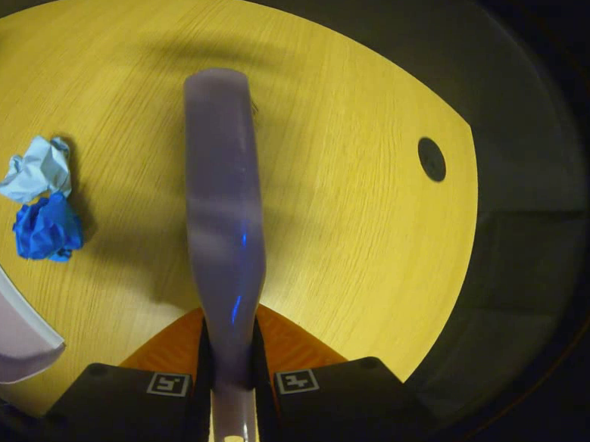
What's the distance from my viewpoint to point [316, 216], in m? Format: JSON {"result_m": 0.170}
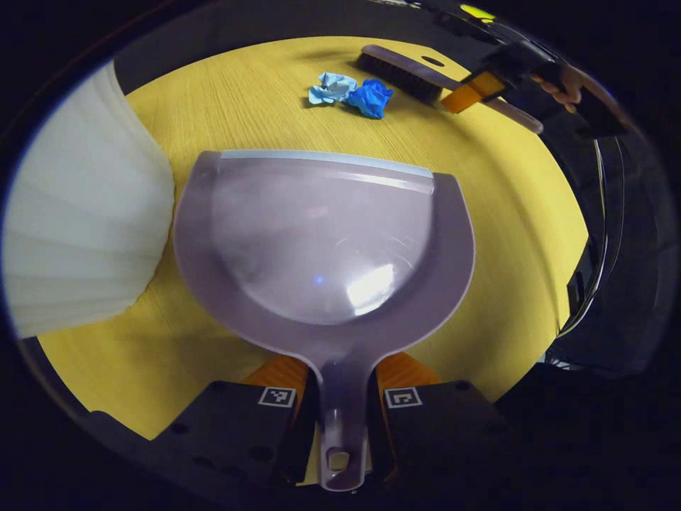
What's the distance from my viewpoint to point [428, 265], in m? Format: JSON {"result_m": 0.161}
